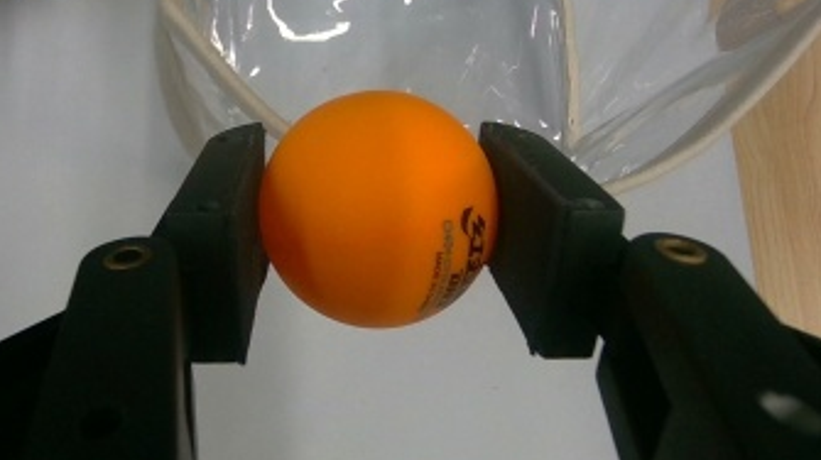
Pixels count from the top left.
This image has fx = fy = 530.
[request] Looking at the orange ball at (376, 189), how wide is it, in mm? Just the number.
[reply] 42
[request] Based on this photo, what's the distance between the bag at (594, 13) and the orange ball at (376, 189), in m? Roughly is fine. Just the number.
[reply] 0.33
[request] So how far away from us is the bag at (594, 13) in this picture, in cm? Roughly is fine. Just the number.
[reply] 35
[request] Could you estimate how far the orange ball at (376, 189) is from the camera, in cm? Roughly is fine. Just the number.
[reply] 9
